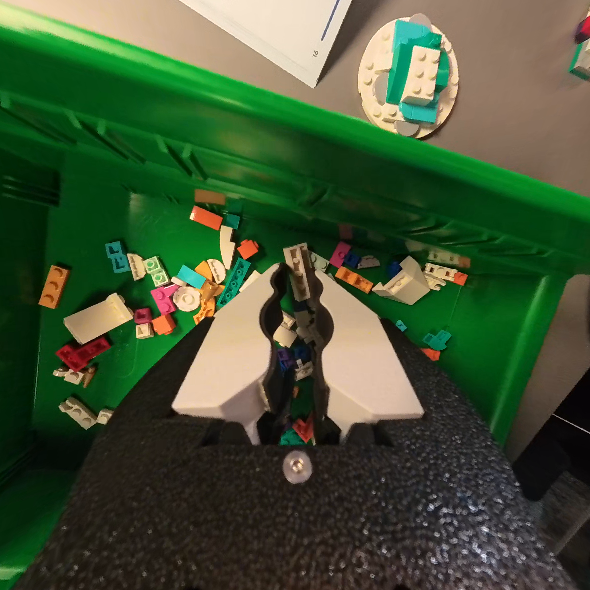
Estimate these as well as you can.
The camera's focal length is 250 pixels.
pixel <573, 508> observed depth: 57 in
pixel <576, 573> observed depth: 60 in
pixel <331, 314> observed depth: 4 in
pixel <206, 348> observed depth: 3 in
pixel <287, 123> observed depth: 2 in
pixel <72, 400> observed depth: 6 in
